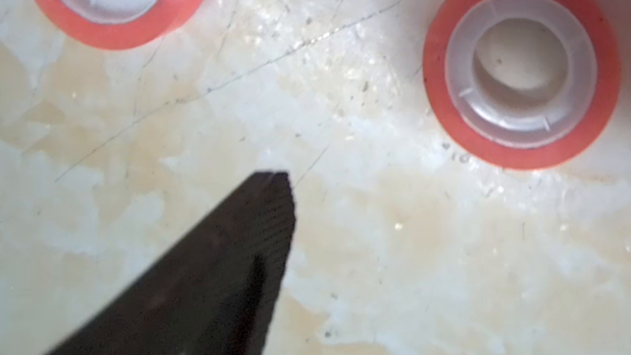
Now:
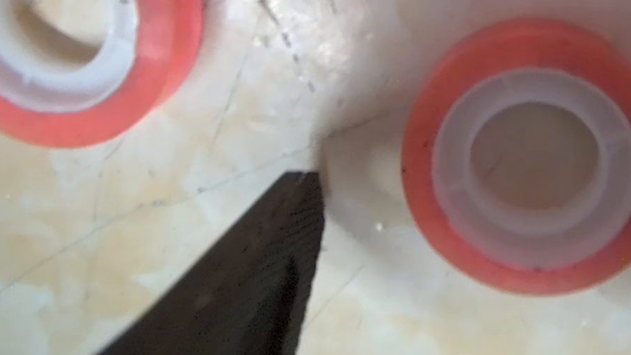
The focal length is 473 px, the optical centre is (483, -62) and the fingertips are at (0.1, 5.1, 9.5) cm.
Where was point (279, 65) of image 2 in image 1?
out of view
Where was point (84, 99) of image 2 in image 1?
[131, 14]
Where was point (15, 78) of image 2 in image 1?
[85, 0]
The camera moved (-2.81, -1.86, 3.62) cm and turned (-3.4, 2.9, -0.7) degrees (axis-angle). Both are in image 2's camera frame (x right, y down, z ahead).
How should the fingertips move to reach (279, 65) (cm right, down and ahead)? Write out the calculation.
In image 1: out of view, so can't triangulate
Depth by eye ~ 9.8 cm
Right of the camera = (x - centre x) * depth / focal length = (279 - 483) * 9.8 / 473 = -4.2 cm
Down from the camera = (y - centre y) * depth / focal length = (65 - (-62)) * 9.8 / 473 = 2.6 cm
Offset = (right, down, depth) - fingertips = (-4.2, 2.6, 9.8) - (0.1, 5.1, 9.5) = (-4.3, -2.5, 0.3) cm
Between the fingers? no
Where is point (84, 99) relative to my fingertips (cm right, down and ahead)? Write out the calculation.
In image 1: (131, 14)
Lens distortion: small
Without the rotation = (131, 14) rotated by (3.4, -2.9, 0.7) degrees = (94, -17)
Disparity in y = -17 - 99 = -116 px
Pixels from centre = -17 - (-62) = 45 px
Depth = (focal length * move down - pixels from centre * move ahead) / disparity = (473 * (-1.86) - 45 * 3.62) / (-116) = (-879.78 - 162.9) / (-116) = -1042.68 / (-116) = 9.0 cm
Right of the camera ~ -7.6 cm
Down from the camera ~ 2.9 cm
Offset = (right, down, depth) - fingertips = (-7.6, 2.9, 9.0) - (0.1, 5.1, 9.5) = (-7.7, -2.2, -0.5) cm
Between the fingers? no
